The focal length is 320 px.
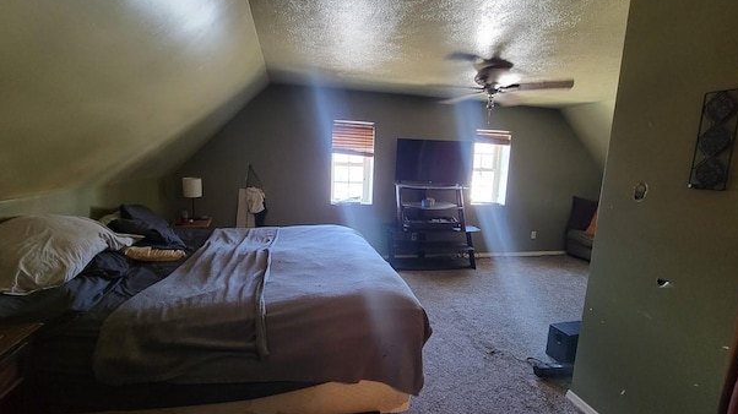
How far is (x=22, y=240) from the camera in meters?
1.42

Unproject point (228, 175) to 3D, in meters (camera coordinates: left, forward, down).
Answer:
(1.73, 3.88, -0.38)

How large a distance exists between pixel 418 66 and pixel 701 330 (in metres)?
2.46

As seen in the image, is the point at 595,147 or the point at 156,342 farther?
the point at 595,147

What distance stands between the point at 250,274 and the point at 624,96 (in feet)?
7.23

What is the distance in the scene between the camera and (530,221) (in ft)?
16.1

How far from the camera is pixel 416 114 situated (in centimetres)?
426

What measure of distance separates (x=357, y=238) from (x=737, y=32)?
2.26 m

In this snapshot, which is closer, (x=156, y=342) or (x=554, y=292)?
(x=156, y=342)

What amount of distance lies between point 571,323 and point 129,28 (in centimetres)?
303

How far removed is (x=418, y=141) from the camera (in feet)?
13.8

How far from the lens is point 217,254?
84.6 inches

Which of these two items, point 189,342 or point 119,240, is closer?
point 189,342

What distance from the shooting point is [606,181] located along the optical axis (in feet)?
5.78

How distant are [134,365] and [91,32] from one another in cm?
128

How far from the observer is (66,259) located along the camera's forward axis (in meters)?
1.49

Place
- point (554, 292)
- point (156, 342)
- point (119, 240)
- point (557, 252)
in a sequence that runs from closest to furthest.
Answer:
point (156, 342) < point (119, 240) < point (554, 292) < point (557, 252)

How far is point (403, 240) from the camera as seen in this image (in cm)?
422

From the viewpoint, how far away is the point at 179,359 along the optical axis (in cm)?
136

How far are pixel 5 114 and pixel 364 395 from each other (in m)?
1.87

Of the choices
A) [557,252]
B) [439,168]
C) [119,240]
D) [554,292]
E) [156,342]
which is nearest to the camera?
[156,342]

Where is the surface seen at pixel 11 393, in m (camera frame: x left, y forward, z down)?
(1.38, 1.21, 0.72)

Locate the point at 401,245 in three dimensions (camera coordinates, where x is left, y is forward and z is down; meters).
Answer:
(-0.43, 4.34, 0.52)
